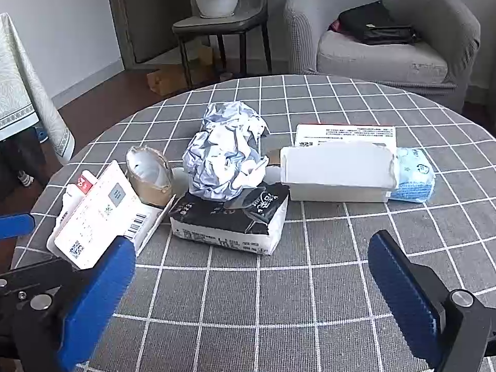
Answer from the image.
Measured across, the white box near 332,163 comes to 73 millimetres.
